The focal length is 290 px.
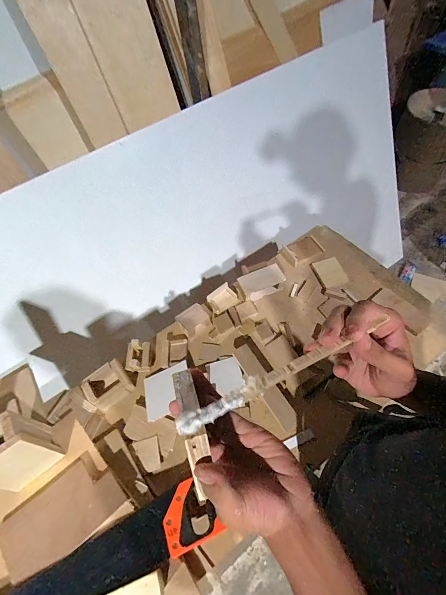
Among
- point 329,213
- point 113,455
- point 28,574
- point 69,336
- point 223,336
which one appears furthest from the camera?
point 329,213

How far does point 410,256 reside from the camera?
70.72 inches

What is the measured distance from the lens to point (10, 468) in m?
0.56

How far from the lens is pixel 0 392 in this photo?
2.616 ft

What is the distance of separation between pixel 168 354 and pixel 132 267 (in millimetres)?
493

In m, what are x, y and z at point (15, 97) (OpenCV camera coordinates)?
(-0.632, -0.607, 0.879)

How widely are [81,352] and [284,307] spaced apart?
79.0cm

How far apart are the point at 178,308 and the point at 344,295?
0.68 meters

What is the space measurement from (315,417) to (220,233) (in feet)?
2.90

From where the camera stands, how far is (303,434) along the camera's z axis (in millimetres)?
684

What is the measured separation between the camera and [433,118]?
181.9cm

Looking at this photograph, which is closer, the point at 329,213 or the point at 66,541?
the point at 66,541

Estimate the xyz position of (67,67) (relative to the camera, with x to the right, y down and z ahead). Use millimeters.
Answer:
(-447, -661, 830)

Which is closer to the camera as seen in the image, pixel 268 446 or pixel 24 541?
pixel 268 446

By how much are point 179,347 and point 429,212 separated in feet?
6.41

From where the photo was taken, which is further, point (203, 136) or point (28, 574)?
point (203, 136)

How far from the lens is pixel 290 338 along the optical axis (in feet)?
2.60

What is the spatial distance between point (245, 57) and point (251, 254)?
725mm

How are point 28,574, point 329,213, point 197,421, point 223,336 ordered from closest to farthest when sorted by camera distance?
point 197,421 → point 28,574 → point 223,336 → point 329,213

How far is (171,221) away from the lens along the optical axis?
1.21 meters

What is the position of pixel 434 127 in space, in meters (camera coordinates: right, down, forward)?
(1.351, -1.086, 1.844)

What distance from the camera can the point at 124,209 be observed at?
42.89 inches

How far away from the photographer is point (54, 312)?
103.7cm
